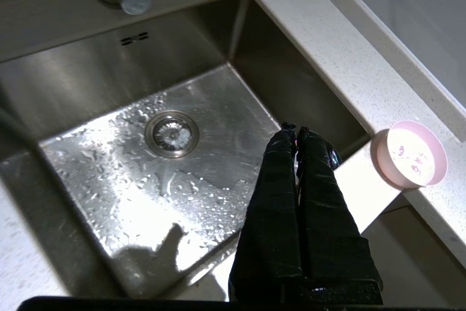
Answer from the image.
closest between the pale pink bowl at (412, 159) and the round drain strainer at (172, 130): pale pink bowl
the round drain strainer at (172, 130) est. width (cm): 11
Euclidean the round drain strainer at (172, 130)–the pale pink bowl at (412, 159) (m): 0.49
